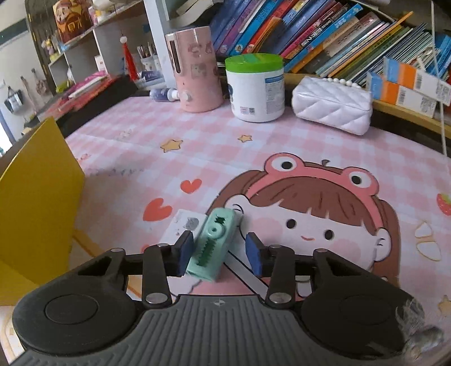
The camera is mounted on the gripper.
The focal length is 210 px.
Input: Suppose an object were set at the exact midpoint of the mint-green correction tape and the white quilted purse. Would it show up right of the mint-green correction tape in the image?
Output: yes
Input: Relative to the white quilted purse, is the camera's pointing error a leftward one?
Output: yes
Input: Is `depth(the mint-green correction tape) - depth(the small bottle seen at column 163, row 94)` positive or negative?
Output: negative
